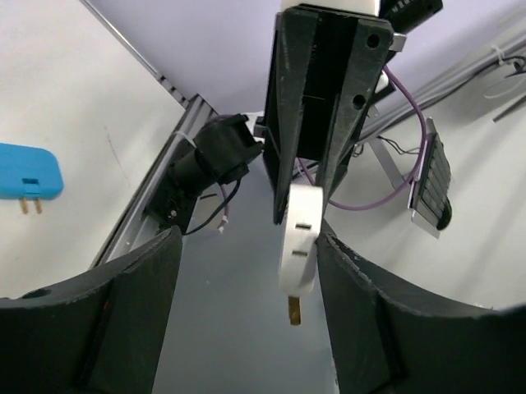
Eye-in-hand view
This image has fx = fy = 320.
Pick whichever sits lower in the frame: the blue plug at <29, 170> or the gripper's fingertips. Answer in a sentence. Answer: The gripper's fingertips are lower in the frame.
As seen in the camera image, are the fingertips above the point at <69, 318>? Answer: Yes.
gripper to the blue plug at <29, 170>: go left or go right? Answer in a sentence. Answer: The side of the gripper that the blue plug at <29, 170> is on is the left.
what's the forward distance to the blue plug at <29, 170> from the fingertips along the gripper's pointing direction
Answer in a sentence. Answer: Along the tool axis, the blue plug at <29, 170> sits beyond the tool tip by 144 mm.
